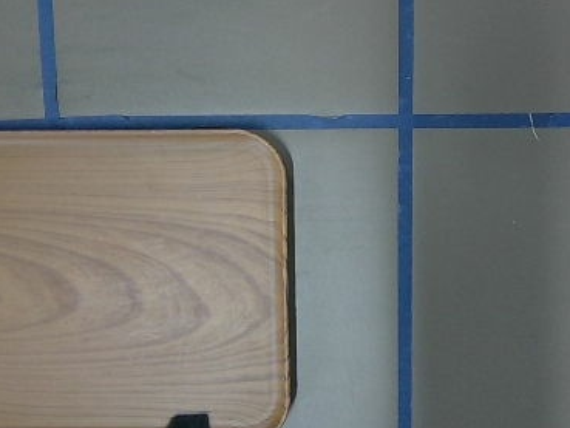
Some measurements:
### How far back from the lens is the brown wooden tray seen at (71, 280), in m? (Use 'not visible' if it's out of view.)
0.53 m.

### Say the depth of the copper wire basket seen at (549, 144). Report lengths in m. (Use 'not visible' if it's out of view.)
not visible

### How far is the spot at (559, 354) from where the picture was taken, in m?
0.49 m.

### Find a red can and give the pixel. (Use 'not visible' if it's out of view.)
not visible

### what depth is the spot at (82, 203) at
Report lengths in m.
0.52 m.

